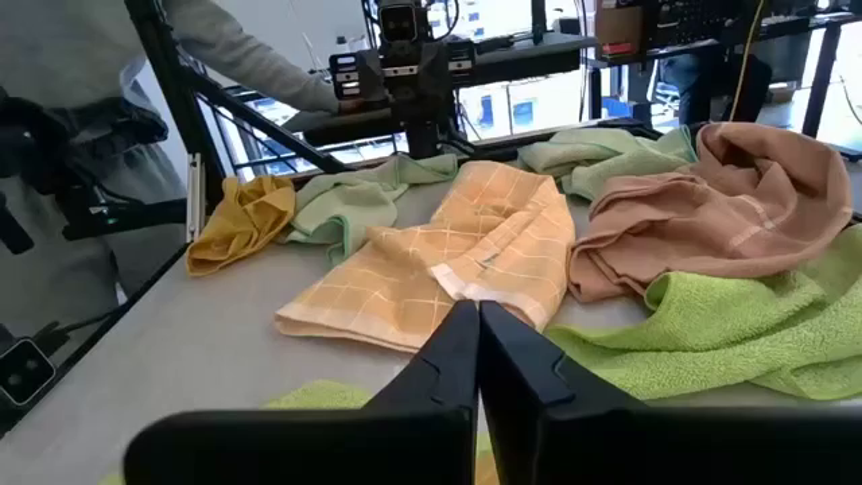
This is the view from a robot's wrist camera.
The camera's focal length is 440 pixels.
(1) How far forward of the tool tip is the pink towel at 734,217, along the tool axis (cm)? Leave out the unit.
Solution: 27.8
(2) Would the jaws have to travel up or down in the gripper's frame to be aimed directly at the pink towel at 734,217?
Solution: down
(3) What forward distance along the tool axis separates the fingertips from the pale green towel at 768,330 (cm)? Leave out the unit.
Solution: 16.0
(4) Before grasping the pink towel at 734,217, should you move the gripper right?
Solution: yes
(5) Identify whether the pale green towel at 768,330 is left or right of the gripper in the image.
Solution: right
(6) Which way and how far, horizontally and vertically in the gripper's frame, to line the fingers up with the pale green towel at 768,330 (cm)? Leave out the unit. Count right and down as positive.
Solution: [21.6, 10.3]
